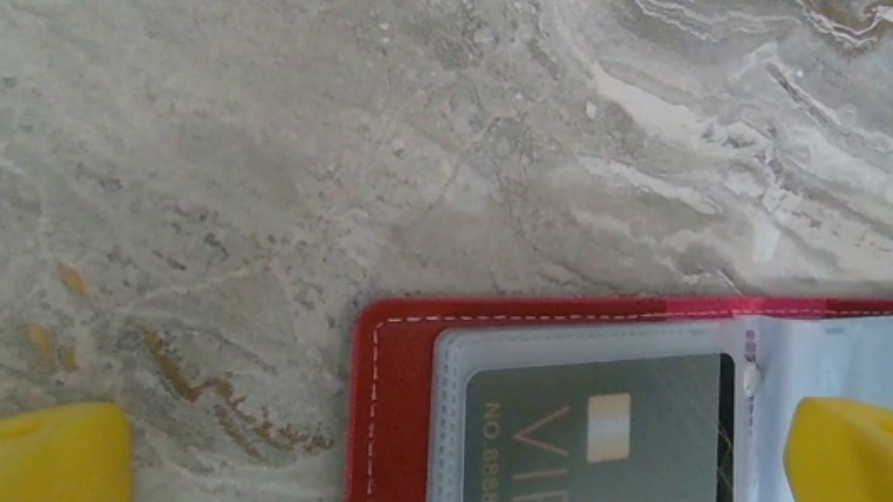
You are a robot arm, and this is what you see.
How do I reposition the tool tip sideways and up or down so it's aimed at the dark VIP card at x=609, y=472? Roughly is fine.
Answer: Centering the claw on the dark VIP card at x=609, y=472 means moving it 1 in right and 1 in down.
